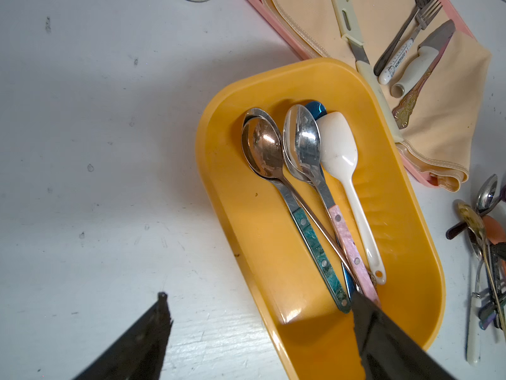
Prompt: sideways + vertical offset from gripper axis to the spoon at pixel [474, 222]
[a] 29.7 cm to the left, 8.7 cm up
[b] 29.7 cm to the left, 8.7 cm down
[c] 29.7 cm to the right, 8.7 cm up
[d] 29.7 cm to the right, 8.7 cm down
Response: d

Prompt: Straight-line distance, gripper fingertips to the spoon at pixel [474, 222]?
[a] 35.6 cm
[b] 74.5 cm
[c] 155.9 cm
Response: a

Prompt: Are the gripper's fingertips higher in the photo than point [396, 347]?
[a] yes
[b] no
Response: a

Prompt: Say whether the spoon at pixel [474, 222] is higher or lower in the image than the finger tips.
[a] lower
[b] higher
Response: b

